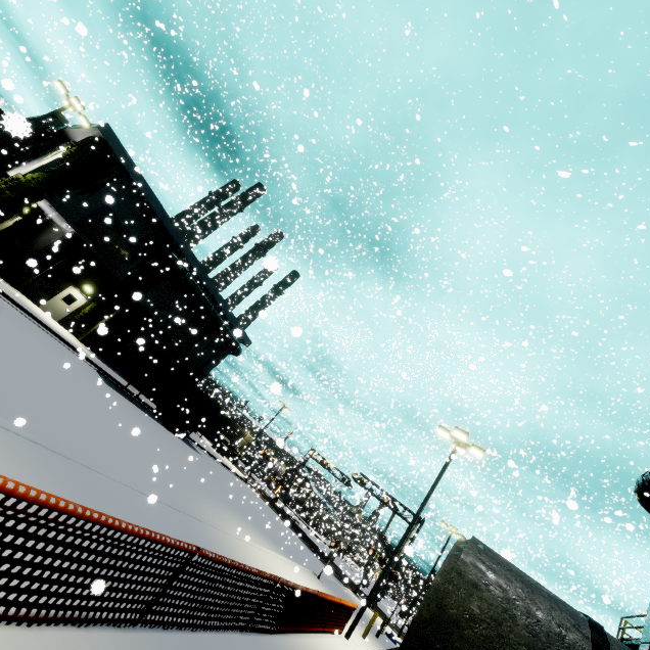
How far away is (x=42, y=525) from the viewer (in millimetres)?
3067

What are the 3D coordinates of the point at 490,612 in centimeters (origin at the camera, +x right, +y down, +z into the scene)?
(148, 258, 292)

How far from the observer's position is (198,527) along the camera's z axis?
998 cm

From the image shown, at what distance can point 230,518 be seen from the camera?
16.1 metres

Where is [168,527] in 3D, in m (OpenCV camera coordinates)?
(-3.89, 5.03, 8.10)

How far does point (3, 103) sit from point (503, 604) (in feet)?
144

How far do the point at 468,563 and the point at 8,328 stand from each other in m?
17.3

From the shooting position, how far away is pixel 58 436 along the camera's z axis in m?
8.27

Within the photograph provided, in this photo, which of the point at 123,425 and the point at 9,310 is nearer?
the point at 123,425

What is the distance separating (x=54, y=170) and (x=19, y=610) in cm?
2482

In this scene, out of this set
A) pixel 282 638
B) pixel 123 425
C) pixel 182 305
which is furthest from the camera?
pixel 182 305

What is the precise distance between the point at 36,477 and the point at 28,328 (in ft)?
46.8

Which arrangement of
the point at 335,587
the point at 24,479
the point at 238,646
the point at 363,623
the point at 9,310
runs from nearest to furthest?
the point at 24,479 < the point at 238,646 < the point at 9,310 < the point at 363,623 < the point at 335,587

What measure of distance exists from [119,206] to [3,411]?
2090 centimetres

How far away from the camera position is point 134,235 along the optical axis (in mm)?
24906

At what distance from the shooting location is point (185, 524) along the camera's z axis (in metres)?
9.26

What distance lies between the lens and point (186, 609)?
5115mm

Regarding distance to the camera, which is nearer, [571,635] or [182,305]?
[571,635]

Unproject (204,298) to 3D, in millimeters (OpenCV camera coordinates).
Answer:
(-10738, -2313, 29240)

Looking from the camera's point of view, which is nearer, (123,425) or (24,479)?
(24,479)

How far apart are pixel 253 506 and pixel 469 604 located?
27955mm

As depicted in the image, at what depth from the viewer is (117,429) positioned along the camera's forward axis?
13.2 metres

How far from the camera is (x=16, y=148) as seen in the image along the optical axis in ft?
106
